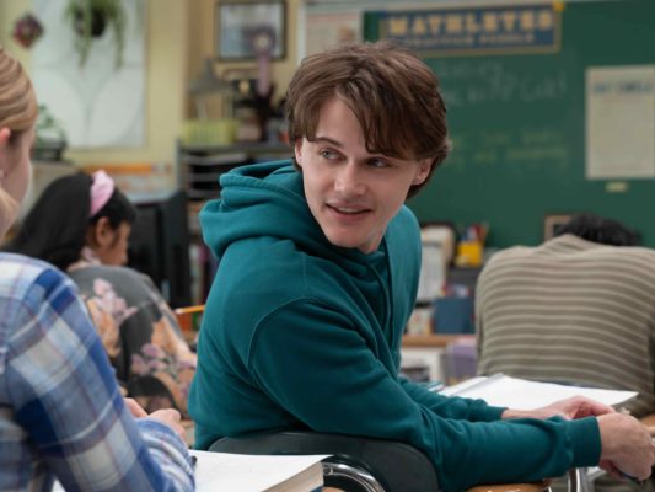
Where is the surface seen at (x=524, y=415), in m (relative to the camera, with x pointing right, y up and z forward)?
(0.29, -0.25, 1.57)

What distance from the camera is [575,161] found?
602cm

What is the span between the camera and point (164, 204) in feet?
11.4

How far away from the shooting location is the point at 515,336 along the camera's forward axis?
110 inches

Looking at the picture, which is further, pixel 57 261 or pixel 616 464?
pixel 57 261

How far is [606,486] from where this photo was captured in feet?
8.76

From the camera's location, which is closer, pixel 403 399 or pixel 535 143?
pixel 403 399

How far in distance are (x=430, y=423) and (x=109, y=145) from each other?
5.43 m

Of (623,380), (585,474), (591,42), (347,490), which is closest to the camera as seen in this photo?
(347,490)

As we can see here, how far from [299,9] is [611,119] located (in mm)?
1961

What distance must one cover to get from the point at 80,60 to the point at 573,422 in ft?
18.4

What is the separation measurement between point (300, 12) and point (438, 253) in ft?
6.40

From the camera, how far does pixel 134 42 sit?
21.4 feet

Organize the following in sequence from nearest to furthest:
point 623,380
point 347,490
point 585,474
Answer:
point 347,490
point 585,474
point 623,380

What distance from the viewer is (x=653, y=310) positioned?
2599 mm

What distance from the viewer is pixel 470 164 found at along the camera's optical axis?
6.12 metres

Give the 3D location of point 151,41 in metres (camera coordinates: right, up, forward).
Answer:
(-1.07, 1.24, 6.52)

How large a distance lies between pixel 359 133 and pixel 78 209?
1.58 m

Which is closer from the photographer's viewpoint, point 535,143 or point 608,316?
point 608,316

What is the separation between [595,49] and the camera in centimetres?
598

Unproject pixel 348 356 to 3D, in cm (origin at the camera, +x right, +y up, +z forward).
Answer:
(3, -14, 141)

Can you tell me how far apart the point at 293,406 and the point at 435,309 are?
318cm

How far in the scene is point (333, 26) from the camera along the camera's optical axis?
249 inches
